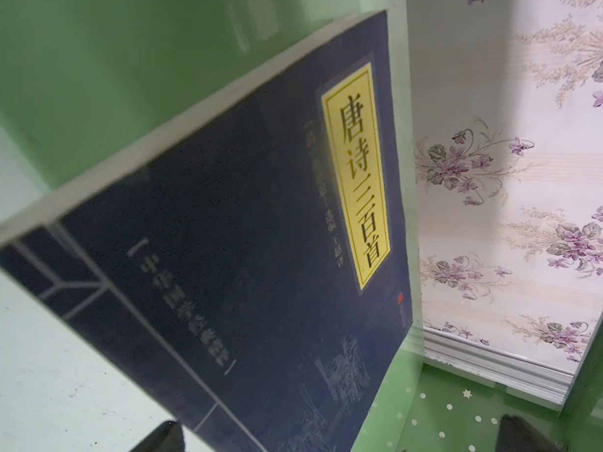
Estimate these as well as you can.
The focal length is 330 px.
Seen from the camera, is the motion right or left when the hand shifts sideways from where the book at (217, 256) is to where the yellow label at (348, 101) is? Right.
Viewed from the camera, which direction does the yellow label at (348, 101) move if it trades places with the book at (217, 256): left or right? Left.
